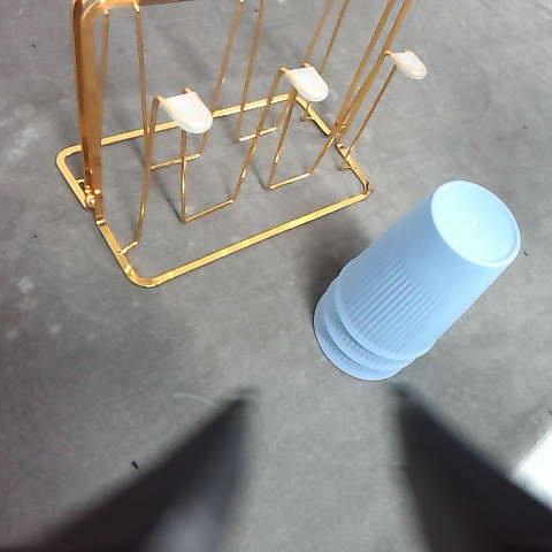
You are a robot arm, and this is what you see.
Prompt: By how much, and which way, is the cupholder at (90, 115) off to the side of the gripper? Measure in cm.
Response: 13.7 centimetres left

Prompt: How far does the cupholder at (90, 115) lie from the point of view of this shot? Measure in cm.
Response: 30.7 centimetres

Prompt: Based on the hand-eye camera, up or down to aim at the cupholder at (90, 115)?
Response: up

